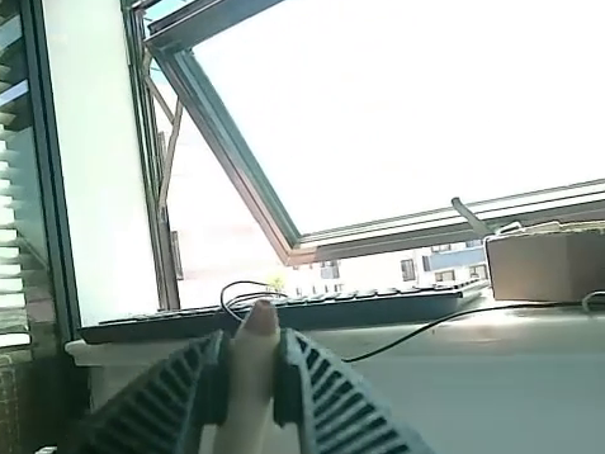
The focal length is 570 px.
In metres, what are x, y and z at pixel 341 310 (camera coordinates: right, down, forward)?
(0.034, 0.072, 0.493)

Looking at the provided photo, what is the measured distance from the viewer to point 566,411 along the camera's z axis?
41.0 cm

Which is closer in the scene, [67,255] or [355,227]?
[67,255]

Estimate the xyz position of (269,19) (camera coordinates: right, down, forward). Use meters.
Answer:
(-0.052, -0.327, 0.908)

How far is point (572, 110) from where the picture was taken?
80.5cm

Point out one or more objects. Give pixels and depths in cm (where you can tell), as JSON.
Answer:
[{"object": "window", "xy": [434, 97]}, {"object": "pen", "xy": [245, 377], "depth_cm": 12.4}]

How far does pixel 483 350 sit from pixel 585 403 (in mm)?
74

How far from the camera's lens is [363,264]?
1095mm

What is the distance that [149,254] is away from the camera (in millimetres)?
920

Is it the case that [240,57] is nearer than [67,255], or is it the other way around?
[67,255]

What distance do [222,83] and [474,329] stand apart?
728mm

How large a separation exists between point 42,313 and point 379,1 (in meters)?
0.644

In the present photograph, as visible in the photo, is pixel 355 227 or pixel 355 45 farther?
pixel 355 227

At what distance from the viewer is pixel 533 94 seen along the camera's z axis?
0.815 metres

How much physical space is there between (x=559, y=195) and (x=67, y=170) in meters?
0.715

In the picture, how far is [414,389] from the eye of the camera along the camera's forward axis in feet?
1.559

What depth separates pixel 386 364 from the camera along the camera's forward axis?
0.488 m

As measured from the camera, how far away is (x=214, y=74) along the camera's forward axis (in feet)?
3.313
